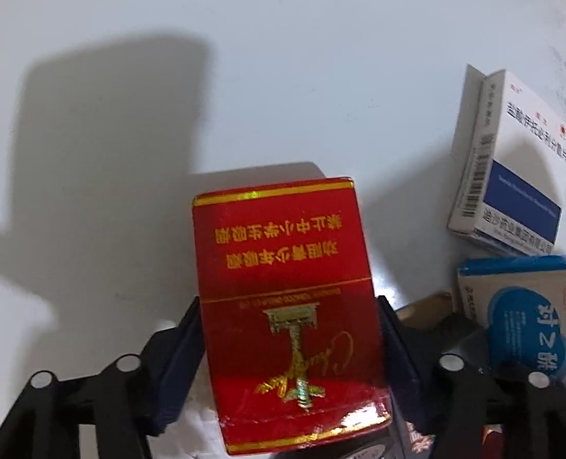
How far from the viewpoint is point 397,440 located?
11.0cm

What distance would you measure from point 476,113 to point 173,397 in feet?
0.560

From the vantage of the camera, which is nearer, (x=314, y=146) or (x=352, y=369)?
(x=352, y=369)

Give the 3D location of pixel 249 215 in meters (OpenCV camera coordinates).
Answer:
(-0.010, -0.004, 0.098)

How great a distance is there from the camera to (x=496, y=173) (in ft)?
0.355

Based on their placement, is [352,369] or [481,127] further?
[481,127]

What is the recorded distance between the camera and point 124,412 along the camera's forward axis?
58 millimetres

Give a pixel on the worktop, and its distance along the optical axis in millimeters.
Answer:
(293, 30), 116 millimeters

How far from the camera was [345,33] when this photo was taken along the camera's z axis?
0.387 ft

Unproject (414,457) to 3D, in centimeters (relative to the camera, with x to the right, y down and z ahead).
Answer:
(6.1, 10.9, 11.2)

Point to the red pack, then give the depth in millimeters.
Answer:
(287,313), 93 millimeters

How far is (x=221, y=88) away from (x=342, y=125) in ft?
0.168

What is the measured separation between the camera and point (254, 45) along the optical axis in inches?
4.53

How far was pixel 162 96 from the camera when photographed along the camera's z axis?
11.3 cm

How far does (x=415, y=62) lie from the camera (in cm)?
12.2

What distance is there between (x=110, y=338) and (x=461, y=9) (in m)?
0.244

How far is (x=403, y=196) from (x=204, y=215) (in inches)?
3.21

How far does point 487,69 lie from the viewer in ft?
0.412
